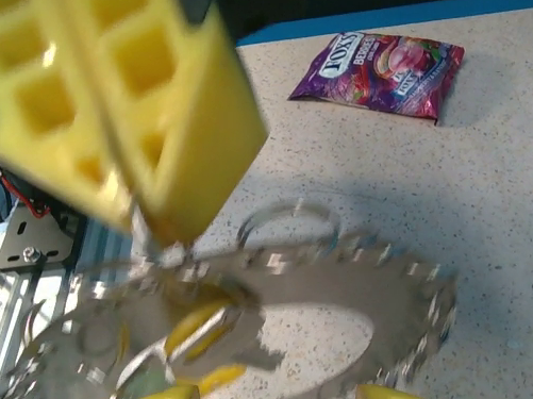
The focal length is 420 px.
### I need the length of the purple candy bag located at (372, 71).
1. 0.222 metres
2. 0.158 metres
2.

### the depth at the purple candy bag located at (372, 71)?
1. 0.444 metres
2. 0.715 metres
1.

